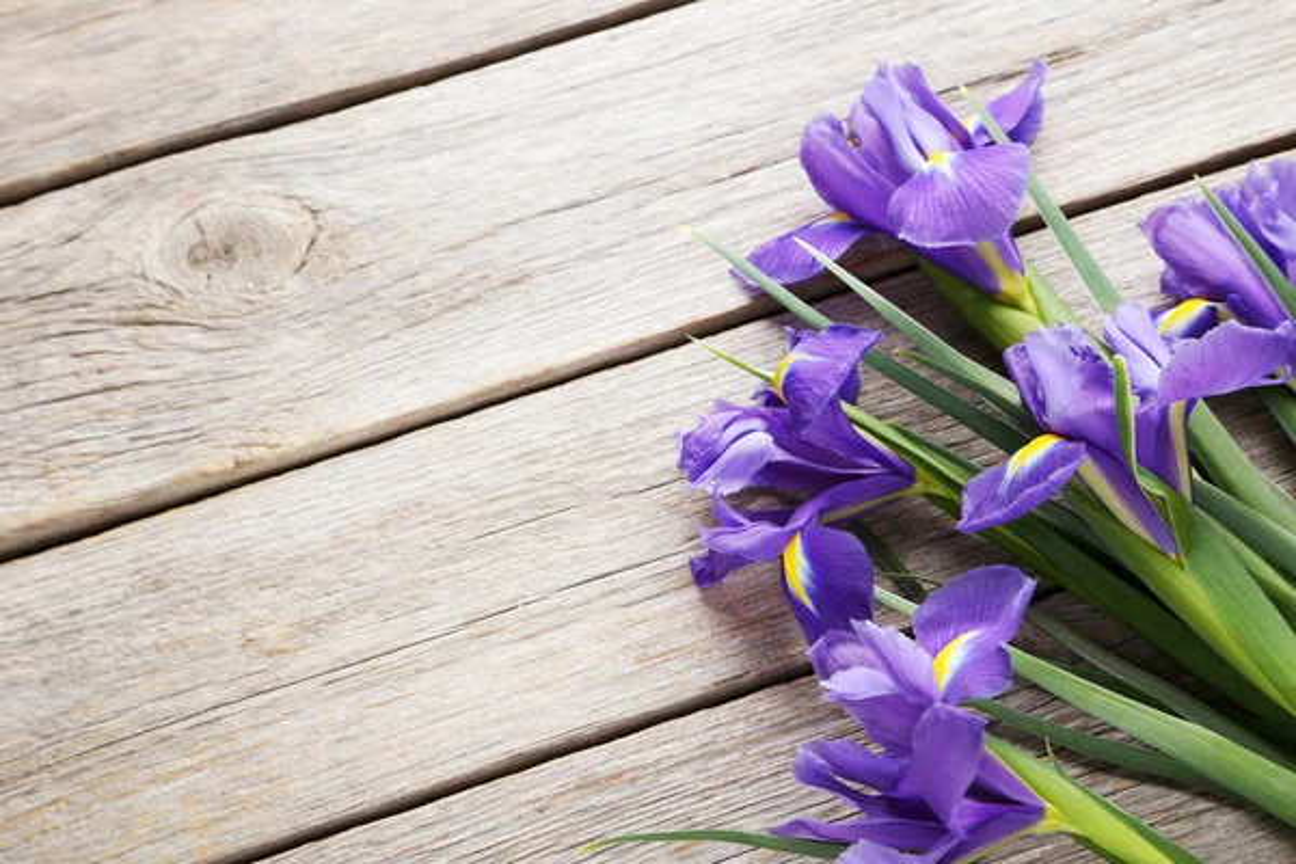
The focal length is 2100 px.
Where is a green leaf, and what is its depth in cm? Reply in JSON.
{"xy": [729, 839], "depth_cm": 54.9}
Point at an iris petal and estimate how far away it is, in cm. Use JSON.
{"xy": [962, 197], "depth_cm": 60.7}
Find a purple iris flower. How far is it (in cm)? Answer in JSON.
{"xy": [1094, 413], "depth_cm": 55.3}
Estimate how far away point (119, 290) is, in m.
0.718
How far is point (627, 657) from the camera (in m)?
0.655
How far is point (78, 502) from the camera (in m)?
0.689
